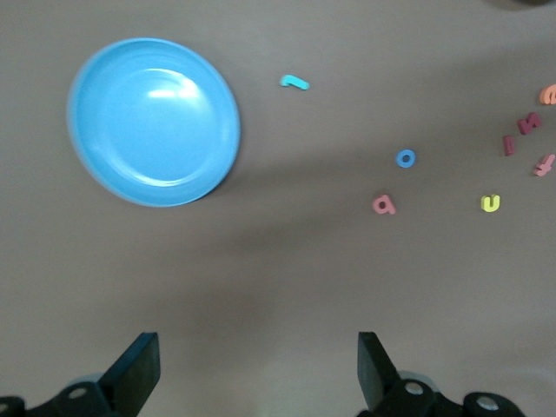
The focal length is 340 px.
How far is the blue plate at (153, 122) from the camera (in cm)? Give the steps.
Real size ≈ 19.9 cm
Edges: (96, 179), (210, 65)
Size in pixels = sqrt((210 - 96)^2 + (179 - 65)^2) = 161 px
Depth = focal length * real size / size in pixels = 340 * 19.9 / 161 = 42.0 cm
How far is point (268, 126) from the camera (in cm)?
43.4
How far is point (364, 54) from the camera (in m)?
0.416
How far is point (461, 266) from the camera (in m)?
0.518
